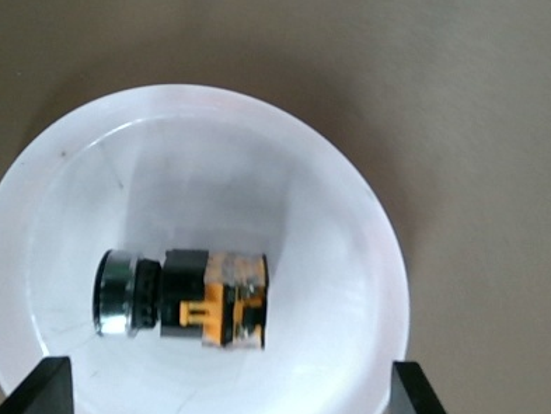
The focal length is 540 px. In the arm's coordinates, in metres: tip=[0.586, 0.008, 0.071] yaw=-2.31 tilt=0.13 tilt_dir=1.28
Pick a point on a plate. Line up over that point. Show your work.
Plate: pixel (154, 170)
Spot straight below the gripper: (255, 314)
Gap right in the image: about -0.047 m
Gap up in the image: about 0.050 m
Image right, in the arm's axes = (cos(yaw), sin(yaw)) = (cos(-2.31), sin(-2.31)) = (-0.674, -0.739)
Image up, in the arm's axes = (-sin(yaw), cos(yaw)) = (0.739, -0.674)
Move = gap right * image right + gap up * image up = -0.047 * (-0.674, -0.739) + 0.050 * (0.739, -0.674) = (0.069, 0.001) m
New position = tip + move = (0.586, 0.008) + (0.069, 0.001) = (0.655, 0.009) m
Distance to move = sqrt(0.069^2 + 0.001^2) = 0.069 m
Lined up before moving (within 0.02 m)? 0.069 >= 0.02, so no
